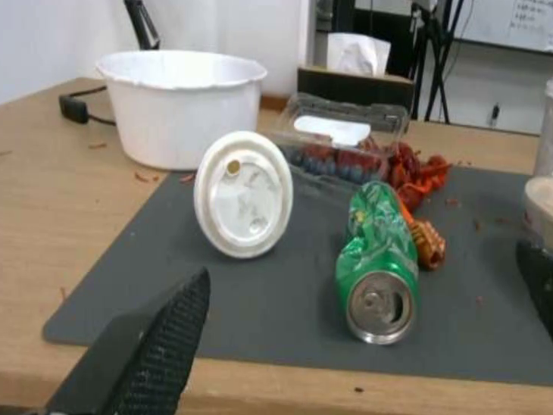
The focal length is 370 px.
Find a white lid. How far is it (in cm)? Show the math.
Location: (243, 185)
Opposite edges: (194, 194), (292, 194)
Size in the image = 292 - 194 = 98 px
Actual size ≈ 9.0 cm
Depth = focal length · actual size / size in the image = 370 · 9.0 / 98 = 34.0 cm
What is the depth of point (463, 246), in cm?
42.9
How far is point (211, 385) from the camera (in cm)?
25.2
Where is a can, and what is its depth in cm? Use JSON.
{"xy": [376, 268], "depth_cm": 27.3}
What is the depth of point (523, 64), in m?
2.657
